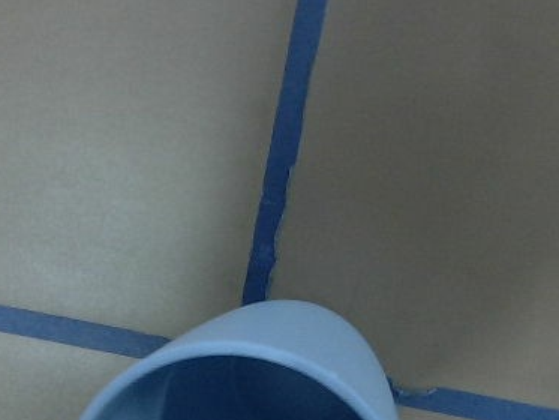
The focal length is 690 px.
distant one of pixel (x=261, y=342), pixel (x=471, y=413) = Pixel (x=471, y=413)
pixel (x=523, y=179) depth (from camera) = 23.5 cm
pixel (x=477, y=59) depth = 23.3 cm
